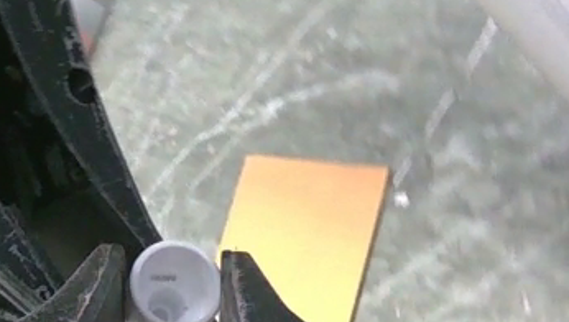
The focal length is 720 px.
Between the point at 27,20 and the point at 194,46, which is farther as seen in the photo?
the point at 194,46

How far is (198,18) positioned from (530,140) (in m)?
0.291

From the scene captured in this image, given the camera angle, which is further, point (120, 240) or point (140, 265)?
point (120, 240)

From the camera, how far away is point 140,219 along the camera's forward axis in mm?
168

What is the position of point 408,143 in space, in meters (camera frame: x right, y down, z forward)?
(0.066, -0.009, 0.400)

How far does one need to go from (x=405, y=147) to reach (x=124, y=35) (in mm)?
316

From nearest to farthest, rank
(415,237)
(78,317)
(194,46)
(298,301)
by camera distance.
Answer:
(78,317), (415,237), (298,301), (194,46)

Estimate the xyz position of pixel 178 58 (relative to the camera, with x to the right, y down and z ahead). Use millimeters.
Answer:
(-85, -80, 557)

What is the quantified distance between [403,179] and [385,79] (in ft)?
0.214

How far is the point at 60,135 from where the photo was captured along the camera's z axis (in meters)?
0.162

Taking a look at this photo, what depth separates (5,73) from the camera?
161 mm

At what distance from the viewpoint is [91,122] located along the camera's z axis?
168 mm

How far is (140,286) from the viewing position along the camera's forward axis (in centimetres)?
14.5

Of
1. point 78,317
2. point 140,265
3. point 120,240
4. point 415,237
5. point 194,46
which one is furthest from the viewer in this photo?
point 194,46

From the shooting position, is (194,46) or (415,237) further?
(194,46)

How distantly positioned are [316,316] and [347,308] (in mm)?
20

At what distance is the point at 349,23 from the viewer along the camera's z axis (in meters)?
0.457

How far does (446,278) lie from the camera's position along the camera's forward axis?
360mm

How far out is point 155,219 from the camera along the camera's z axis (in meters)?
0.510

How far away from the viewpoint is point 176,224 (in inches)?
19.49

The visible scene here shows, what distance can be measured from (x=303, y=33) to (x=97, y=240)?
33.4 centimetres

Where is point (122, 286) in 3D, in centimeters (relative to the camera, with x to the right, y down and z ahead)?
(-3.3, 2.5, 14.0)
